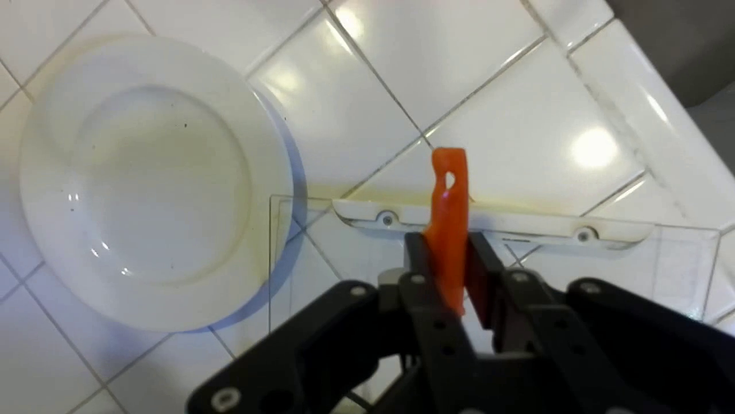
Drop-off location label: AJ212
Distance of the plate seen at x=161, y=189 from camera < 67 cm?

yes

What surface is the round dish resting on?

The round dish is resting on a white tiled counter.

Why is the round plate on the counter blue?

The round plate is actually white, not blue.

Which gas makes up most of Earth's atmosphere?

Nitrogen

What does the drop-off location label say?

The drop-off location label is AJ212.

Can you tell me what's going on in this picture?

A black gripper holds an orange object above a white tiled counter, with a round white plate and a clear flat panel nearby.

